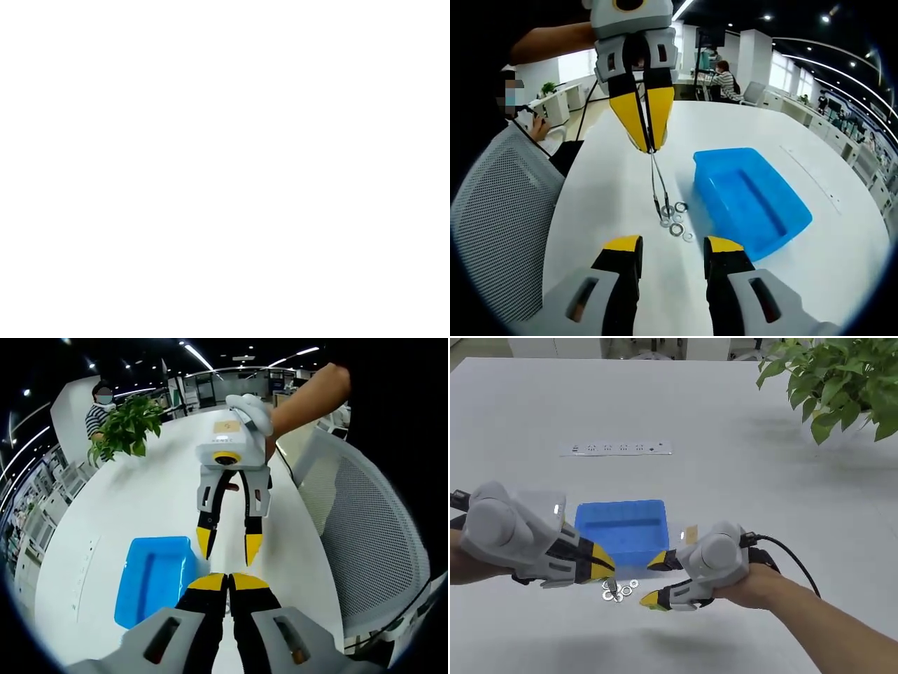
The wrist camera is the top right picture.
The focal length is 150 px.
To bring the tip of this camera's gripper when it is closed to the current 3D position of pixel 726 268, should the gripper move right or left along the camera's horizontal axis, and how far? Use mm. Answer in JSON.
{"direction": "right", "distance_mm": 24}

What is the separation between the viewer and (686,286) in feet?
0.402

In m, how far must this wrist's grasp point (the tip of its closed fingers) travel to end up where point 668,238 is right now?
0.048

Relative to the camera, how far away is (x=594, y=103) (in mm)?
3409

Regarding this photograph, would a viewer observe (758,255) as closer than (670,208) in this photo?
Yes

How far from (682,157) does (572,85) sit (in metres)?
4.548

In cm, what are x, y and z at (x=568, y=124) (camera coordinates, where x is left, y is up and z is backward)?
(214.3, 93.5, -231.0)

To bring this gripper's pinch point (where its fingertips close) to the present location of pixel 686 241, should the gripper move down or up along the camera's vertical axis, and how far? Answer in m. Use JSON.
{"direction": "down", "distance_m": 0.024}

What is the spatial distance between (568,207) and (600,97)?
4345 millimetres

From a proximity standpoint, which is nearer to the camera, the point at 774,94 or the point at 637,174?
the point at 637,174

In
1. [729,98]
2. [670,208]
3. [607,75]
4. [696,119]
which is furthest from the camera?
[729,98]

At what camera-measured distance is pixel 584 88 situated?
3.098m

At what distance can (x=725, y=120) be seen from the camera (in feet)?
1.624

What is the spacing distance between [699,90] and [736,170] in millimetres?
2259

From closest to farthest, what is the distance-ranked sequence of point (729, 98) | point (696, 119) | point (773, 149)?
1. point (773, 149)
2. point (696, 119)
3. point (729, 98)

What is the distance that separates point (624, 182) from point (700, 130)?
0.271 metres

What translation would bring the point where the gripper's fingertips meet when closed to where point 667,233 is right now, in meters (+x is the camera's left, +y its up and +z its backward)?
(0.014, -0.016, -0.047)

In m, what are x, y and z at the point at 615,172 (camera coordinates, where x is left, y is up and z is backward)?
(0.108, -0.002, -0.254)

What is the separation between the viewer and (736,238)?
0.129 m

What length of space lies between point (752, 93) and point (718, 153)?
2.240 meters

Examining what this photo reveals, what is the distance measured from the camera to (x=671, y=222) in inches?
7.33

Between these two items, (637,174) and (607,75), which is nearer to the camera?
(607,75)

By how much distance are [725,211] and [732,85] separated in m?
2.258

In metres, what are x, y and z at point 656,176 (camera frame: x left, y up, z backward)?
(0.033, -0.009, -0.253)

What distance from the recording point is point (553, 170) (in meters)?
0.215

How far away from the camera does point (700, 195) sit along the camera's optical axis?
224 mm

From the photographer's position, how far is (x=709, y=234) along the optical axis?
17.4 centimetres
